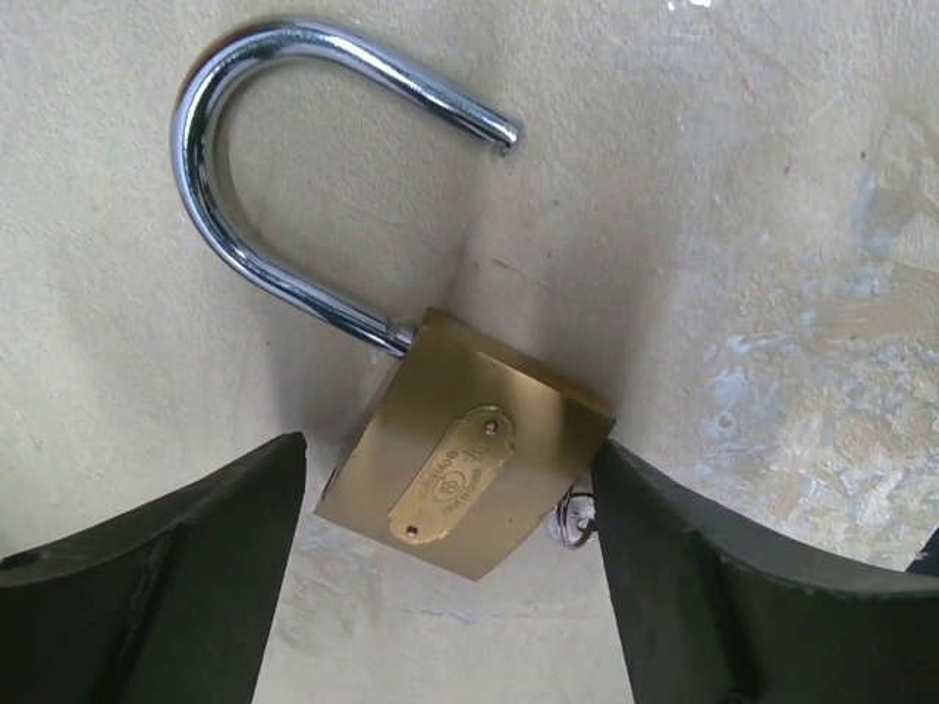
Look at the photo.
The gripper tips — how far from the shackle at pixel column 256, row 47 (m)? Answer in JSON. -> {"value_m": 0.098}
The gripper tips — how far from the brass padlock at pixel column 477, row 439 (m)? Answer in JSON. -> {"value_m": 0.019}
